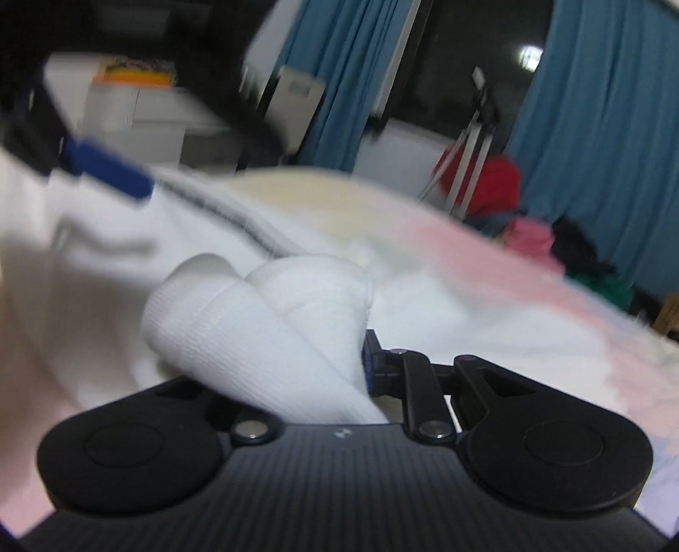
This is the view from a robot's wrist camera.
Subtracting the depth of point (565, 228) from that of point (416, 99) gives 1.4 ft.
Subtracting the depth of point (560, 239) from that of point (317, 165) gives 2.0 ft.
Subtracting the depth of point (323, 443) from that of point (567, 99) gives 3.6 ft.
Point (565, 228) and point (560, 239) sit about 0.3 ft from each other.
From the viewpoint of this photo, point (269, 49) is 5.5 ft away.
